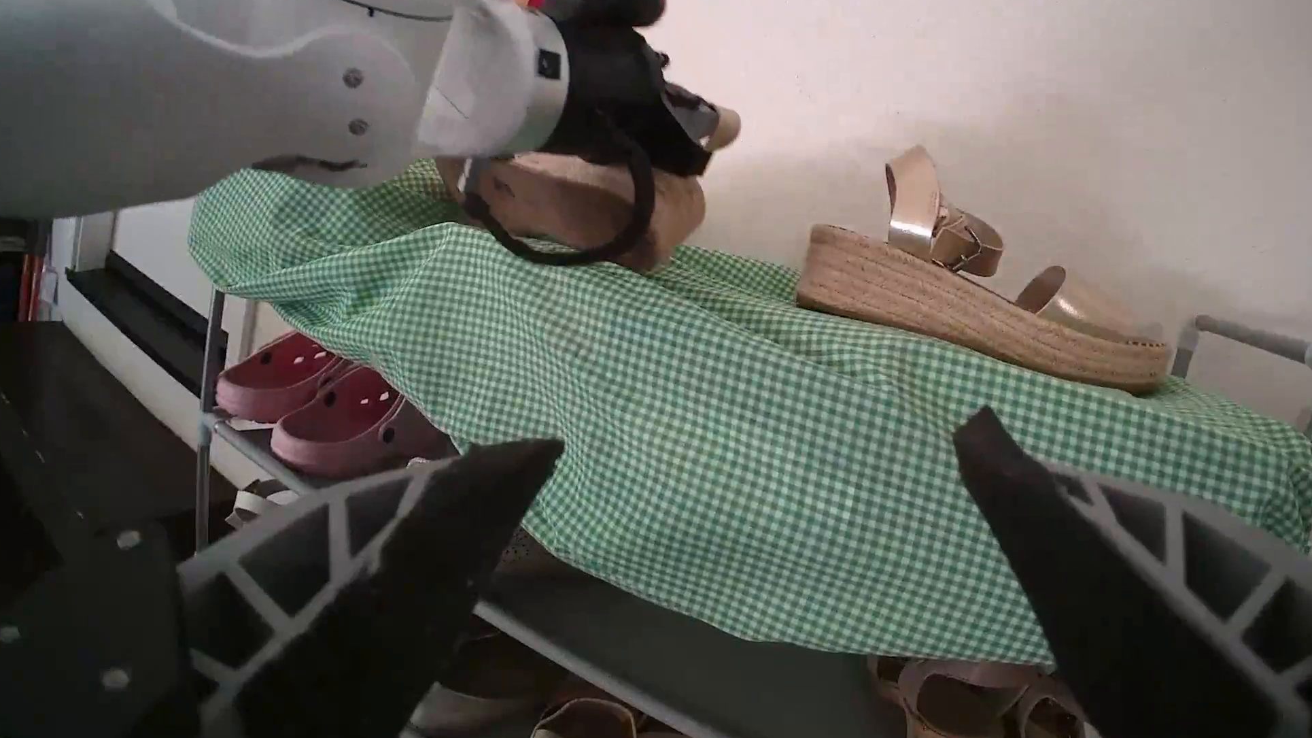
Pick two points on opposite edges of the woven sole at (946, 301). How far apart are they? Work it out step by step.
Physical span: about 24.6 cm
Endpoints: (805, 262), (1167, 364)
Span in the image = sqrt((1167 - 805)^2 + (364 - 262)^2) = 376 px
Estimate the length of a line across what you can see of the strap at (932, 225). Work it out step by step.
Physical span: about 9.0 cm
Endpoints: (886, 172), (976, 275)
Span in the image = sqrt((976 - 886)^2 + (275 - 172)^2) = 137 px
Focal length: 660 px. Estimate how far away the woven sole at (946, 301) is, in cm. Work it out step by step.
Distance = focal length * physical span / span in the image = 660 * 24.6 / 376 = 43.2 cm
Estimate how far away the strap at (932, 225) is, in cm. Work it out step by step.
Distance = focal length * physical span / span in the image = 660 * 9.0 / 137 = 43.4 cm
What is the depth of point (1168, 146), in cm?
58.2
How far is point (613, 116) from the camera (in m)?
0.348
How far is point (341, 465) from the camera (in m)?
0.599
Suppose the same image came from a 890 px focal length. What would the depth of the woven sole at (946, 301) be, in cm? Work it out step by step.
Distance = focal length * physical span / span in the image = 890 * 24.6 / 376 = 58.2 cm
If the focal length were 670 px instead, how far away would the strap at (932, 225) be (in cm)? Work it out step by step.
Distance = focal length * physical span / span in the image = 670 * 9.0 / 137 = 44.0 cm
